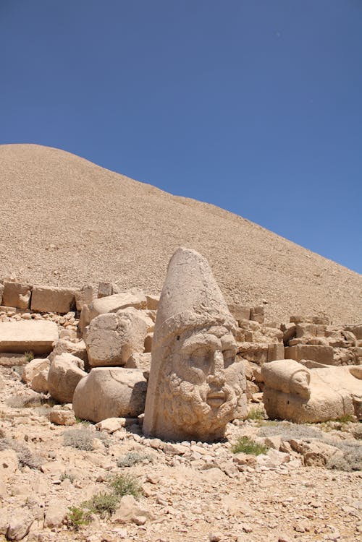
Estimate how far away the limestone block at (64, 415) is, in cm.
521.5
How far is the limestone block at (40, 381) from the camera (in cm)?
684.8
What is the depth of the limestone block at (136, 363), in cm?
625.8
